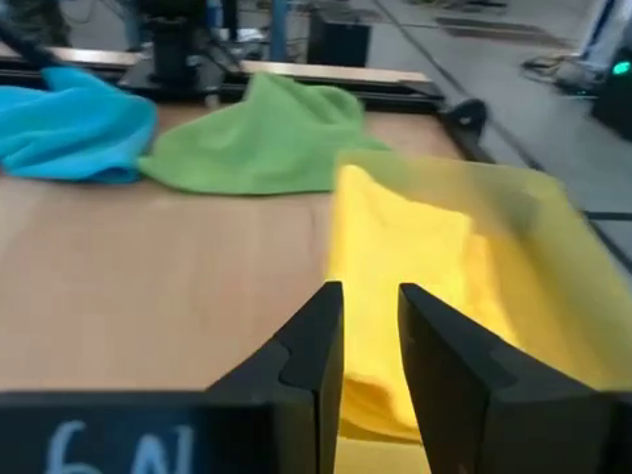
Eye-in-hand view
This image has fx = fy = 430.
Prompt: What distance is the surface at (x=294, y=324) from the camera at, in centimetres? Digits only.
Response: 8.1

Prompt: From where the camera is, is the surface at (x=30, y=49) the more distant one compared to the surface at (x=450, y=178)? Return a boolean.
Response: true

Prompt: How far does the surface at (x=250, y=385) lie from the point of view of this shot, in centimetres? Digits only.
Response: 6.0

Prompt: Quick one: the surface at (x=24, y=319) nearer the lens than the surface at (x=520, y=44)? Return a boolean.
Response: true

Prompt: Compute the depth of the surface at (x=5, y=368) in camera coordinates. Answer in centimetres. Digits only.
Response: 25.4

Prompt: Could you tell me how far apart the surface at (x=450, y=178) and the surface at (x=24, y=319) really are, in centimetres? Digits only.
Response: 33.6

